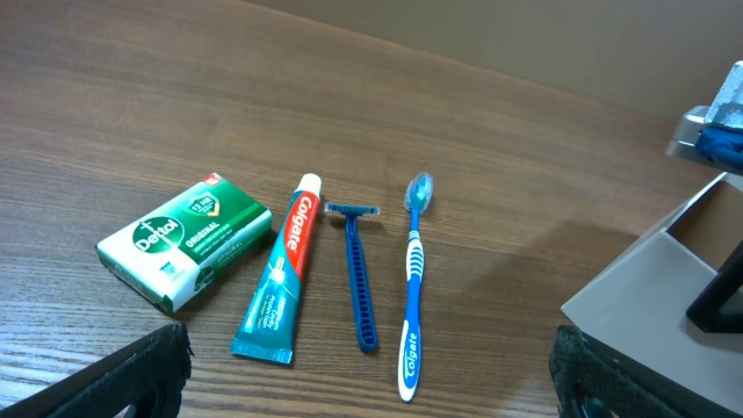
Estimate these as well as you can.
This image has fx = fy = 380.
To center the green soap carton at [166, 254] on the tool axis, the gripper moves 117 millimeters left and 45 millimeters down.
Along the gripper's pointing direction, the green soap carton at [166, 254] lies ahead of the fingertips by 109 millimeters.
